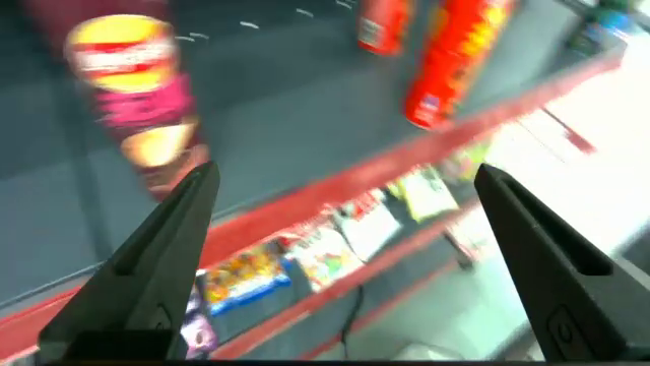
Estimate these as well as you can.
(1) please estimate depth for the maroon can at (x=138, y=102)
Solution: About 220 mm.
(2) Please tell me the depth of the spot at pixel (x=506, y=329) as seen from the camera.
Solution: About 1266 mm.
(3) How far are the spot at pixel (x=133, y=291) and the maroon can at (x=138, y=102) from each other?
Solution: About 188 mm.
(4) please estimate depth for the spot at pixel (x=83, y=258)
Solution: About 277 mm.
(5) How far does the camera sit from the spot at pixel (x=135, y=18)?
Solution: About 188 mm.
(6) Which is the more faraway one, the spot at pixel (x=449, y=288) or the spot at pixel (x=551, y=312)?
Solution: The spot at pixel (x=449, y=288).
